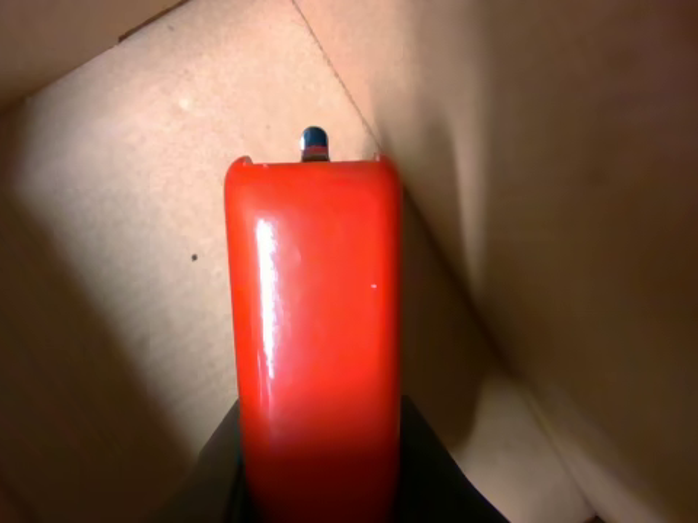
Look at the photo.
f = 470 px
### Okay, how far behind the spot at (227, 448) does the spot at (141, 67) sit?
45 millimeters

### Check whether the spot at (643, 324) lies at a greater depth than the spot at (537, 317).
no

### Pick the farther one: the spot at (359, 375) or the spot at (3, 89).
the spot at (3, 89)

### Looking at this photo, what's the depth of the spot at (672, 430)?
74 millimeters

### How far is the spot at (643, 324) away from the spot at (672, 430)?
22 millimeters

